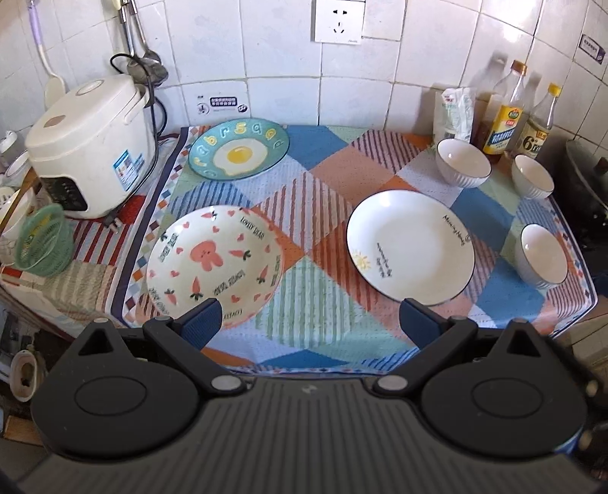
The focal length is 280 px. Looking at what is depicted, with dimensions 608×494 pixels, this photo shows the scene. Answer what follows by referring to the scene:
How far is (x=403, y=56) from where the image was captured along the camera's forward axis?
17.82 inches

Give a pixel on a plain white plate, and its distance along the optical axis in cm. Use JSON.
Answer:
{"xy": [410, 246], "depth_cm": 43.2}

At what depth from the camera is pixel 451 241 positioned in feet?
1.390

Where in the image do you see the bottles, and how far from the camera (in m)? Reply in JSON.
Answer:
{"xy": [534, 134], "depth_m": 0.477}

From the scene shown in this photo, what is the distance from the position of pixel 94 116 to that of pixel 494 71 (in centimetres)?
77.5

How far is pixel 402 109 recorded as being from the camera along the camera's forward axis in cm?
56.1

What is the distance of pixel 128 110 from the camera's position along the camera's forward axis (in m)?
0.402

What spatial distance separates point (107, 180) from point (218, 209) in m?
0.212

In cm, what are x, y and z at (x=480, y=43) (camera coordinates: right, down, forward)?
(34.9, -38.4, 39.2)

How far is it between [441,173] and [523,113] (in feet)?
1.001

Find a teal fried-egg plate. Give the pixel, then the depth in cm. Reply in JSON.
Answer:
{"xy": [238, 148], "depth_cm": 55.8}

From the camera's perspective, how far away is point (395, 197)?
464 mm

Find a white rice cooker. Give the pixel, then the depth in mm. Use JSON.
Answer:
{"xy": [91, 144], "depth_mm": 339}

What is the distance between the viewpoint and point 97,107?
34.0 cm

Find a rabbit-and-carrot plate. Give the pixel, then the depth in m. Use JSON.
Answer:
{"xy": [215, 264], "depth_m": 0.419}

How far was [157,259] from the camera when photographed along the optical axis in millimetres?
402

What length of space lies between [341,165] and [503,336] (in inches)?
19.58

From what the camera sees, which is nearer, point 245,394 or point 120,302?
point 245,394

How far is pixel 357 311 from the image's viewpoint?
0.382m

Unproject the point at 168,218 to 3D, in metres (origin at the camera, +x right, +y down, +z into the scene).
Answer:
(-0.250, -0.029, 0.466)

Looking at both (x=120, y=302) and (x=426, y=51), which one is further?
(x=426, y=51)

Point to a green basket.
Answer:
(46, 245)

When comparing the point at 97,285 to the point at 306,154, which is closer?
the point at 97,285
